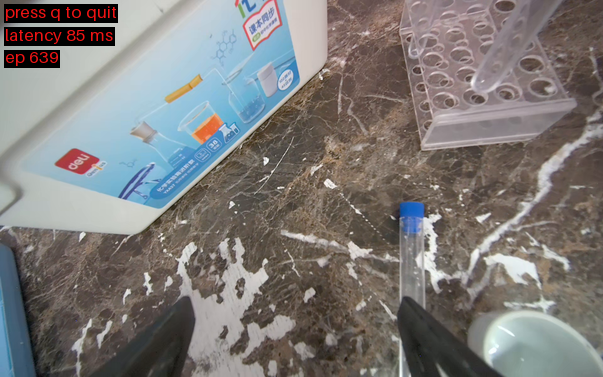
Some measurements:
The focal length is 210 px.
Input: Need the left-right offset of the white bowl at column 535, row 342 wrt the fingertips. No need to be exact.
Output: Right 13 cm.
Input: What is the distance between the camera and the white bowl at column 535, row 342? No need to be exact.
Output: 11 cm.
